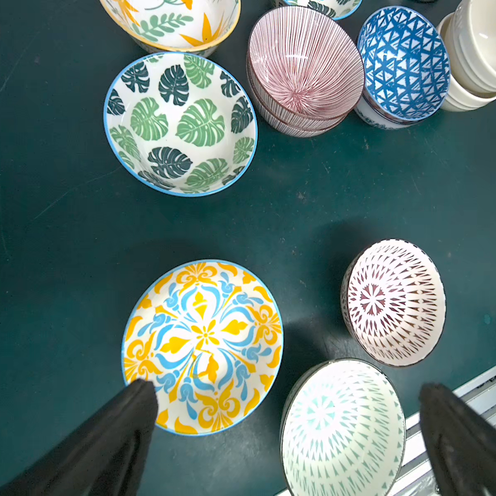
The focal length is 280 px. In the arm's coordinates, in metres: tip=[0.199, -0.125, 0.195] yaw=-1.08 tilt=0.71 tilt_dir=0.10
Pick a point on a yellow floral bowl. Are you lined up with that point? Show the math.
Yellow floral bowl: at (202, 345)
Where the gripper would land if lowered straight down: (230, 331)
Offset right in the picture ≈ -0.024 m
Offset up in the picture ≈ -0.010 m
Picture right, in the arm's axes = (cos(yaw), sin(yaw)) = (cos(-1.08), sin(-1.08)) = (0.471, -0.882)
Picture up, in the arm's axes = (-sin(yaw), cos(yaw)) = (0.882, 0.471)
Move = offset right × picture right + offset up × picture up = -0.024 × (0.471, -0.882) + (-0.010) × (0.882, 0.471) = (-0.020, 0.016) m
New position = tip + move = (0.199, -0.125) + (-0.020, 0.016) = (0.179, -0.109) m
Length of the move = √((-0.020)² + 0.016²) = 0.026 m
Lined up (within 0.02 m)? 0.026 ≥ 0.02, so no
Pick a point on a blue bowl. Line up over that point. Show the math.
Blue bowl: at (400, 44)
Where the gripper would land if lowered straight down: (230, 331)
Offset right in the picture ≈ 0.184 m
Offset up in the picture ≈ 0.302 m
Picture right, in the arm's axes = (cos(yaw), sin(yaw)) = (cos(-1.08), sin(-1.08)) = (0.471, -0.882)
Picture up, in the arm's axes = (-sin(yaw), cos(yaw)) = (0.882, 0.471)
Move = offset right × picture right + offset up × picture up = 0.184 × (0.471, -0.882) + 0.302 × (0.882, 0.471) = (0.353, -0.020) m
New position = tip + move = (0.199, -0.125) + (0.353, -0.020) = (0.552, -0.145) m
Length of the move = √(0.353² + (-0.020)²) = 0.354 m
Lined up before moving (within 0.02 m)? 0.354 ≥ 0.02, so no
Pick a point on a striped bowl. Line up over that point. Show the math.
Striped bowl: at (304, 57)
Where the gripper would land if lowered straight down: (230, 331)
Offset right in the picture ≈ 0.067 m
Offset up in the picture ≈ 0.263 m
Picture right, in the arm's axes = (cos(yaw), sin(yaw)) = (cos(-1.08), sin(-1.08)) = (0.471, -0.882)
Picture up, in the arm's axes = (-sin(yaw), cos(yaw)) = (0.882, 0.471)
Move = offset right × picture right + offset up × picture up = 0.067 × (0.471, -0.882) + 0.263 × (0.882, 0.471) = (0.264, 0.065) m
New position = tip + move = (0.199, -0.125) + (0.264, 0.065) = (0.463, -0.060) m
Length of the move = √(0.264² + 0.065²) = 0.272 m
Lined up before moving (within 0.02 m)? 0.272 ≥ 0.02, so no
